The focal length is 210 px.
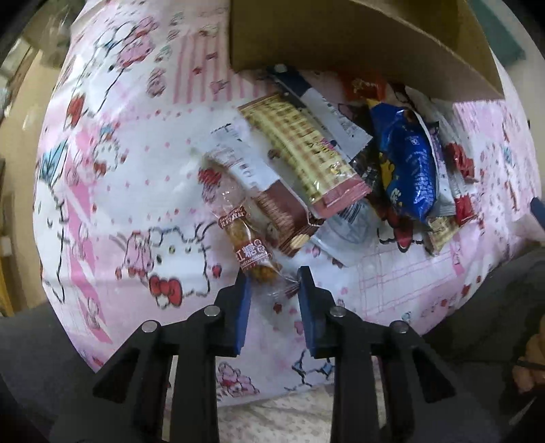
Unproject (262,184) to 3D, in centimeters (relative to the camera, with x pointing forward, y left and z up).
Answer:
(11.4, 0.6, 1.9)

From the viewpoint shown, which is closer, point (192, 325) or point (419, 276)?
point (192, 325)

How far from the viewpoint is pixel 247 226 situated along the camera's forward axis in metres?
0.11

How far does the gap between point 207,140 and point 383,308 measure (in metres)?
0.18

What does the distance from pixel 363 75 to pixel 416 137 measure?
73 mm

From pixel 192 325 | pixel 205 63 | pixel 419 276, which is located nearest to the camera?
pixel 192 325

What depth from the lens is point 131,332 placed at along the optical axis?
11.0 cm

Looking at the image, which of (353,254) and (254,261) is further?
(353,254)

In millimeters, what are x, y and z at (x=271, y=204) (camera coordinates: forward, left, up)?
(111, 1, 7)

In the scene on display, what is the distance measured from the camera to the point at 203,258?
4.85 inches

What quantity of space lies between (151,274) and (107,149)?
0.309 feet

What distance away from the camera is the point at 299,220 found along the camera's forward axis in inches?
4.36

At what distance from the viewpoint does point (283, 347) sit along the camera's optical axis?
0.12 m

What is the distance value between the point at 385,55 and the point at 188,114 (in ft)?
0.48

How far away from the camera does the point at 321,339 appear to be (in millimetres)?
66

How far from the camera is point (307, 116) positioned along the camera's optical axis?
0.410ft

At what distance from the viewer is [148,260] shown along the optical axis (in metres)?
0.12
